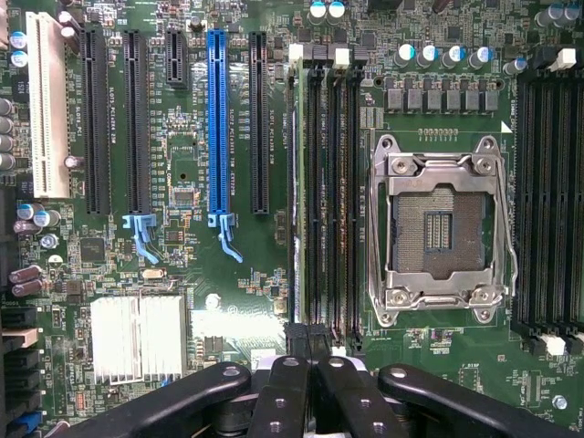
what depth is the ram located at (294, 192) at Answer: around 19.0 cm
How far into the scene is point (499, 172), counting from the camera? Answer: around 19.3 cm
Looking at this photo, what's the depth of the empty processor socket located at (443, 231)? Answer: around 19.5 cm
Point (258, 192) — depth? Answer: around 18.7 cm
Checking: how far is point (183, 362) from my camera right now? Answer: around 18.8 cm
